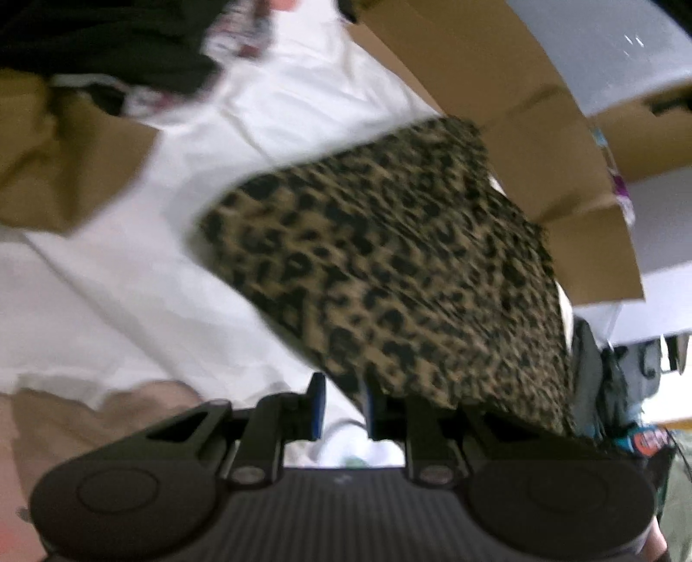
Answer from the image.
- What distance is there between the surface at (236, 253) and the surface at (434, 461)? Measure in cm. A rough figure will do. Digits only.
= 16
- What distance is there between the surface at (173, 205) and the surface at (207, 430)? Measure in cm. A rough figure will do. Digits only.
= 15
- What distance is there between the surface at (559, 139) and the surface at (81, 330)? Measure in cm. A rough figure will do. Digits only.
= 62
